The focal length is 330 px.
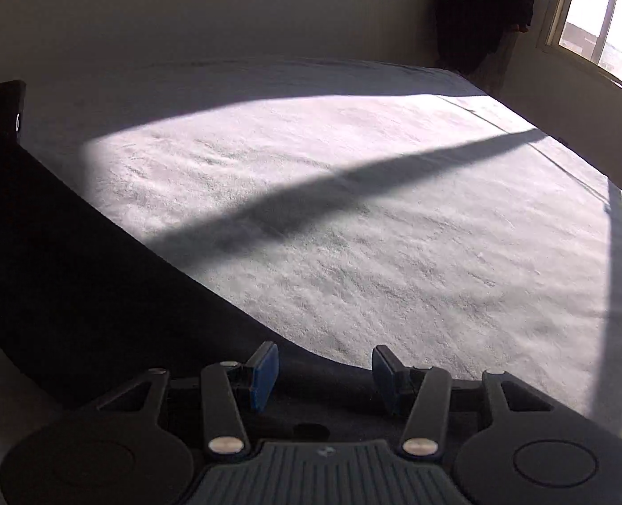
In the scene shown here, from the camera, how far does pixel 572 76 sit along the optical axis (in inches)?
56.23

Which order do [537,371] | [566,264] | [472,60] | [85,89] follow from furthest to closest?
[472,60] → [85,89] → [566,264] → [537,371]

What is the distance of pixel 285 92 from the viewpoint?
582 mm

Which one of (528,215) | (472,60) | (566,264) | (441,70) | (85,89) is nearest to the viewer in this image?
(566,264)

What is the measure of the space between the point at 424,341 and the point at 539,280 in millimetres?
182

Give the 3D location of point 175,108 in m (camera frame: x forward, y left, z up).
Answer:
(0.465, 0.217, 0.232)

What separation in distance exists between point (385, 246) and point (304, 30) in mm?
1558

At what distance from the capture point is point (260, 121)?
45.5 cm

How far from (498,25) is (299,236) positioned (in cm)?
214.8

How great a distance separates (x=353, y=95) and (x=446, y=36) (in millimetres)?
1590

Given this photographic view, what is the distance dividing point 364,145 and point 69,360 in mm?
422

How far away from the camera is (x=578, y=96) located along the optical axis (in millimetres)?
1448

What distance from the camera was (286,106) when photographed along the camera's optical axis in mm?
520

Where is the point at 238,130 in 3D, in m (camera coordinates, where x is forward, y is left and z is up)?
(0.421, 0.098, 0.165)

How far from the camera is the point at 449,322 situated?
9.15 inches

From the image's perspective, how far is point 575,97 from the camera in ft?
4.821

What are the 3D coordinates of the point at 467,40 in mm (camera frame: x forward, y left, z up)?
(1570, -936, 1324)

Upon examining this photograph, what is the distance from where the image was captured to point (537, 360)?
8.42 inches

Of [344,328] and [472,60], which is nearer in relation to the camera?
[344,328]

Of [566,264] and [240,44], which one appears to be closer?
[566,264]

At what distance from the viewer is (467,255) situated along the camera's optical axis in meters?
0.296

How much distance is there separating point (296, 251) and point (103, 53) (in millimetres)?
1317

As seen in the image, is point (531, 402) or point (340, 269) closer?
point (531, 402)
